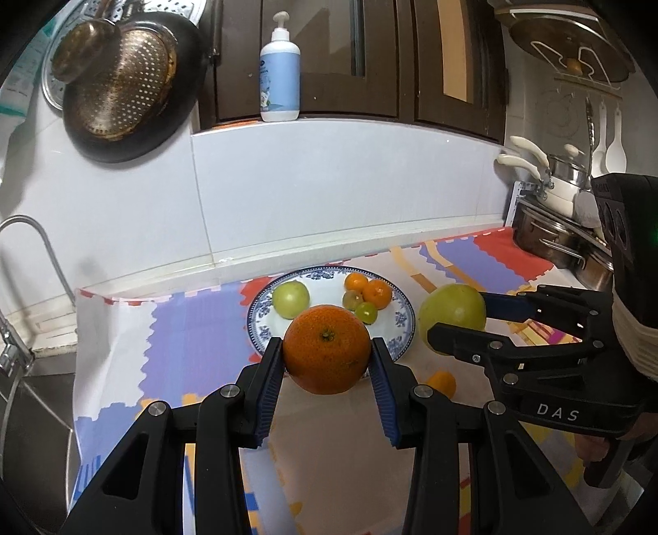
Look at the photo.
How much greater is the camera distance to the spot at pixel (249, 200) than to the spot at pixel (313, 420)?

0.134 m

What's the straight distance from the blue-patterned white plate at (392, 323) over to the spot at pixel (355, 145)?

0.273 m

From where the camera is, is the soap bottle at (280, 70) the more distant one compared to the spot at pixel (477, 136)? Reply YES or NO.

NO

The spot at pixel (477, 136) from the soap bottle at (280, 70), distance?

0.509 m

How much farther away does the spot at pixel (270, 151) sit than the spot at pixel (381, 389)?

0.230 m

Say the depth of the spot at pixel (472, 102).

0.428 m

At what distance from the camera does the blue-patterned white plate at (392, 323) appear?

0.313 m

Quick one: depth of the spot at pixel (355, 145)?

0.355 m

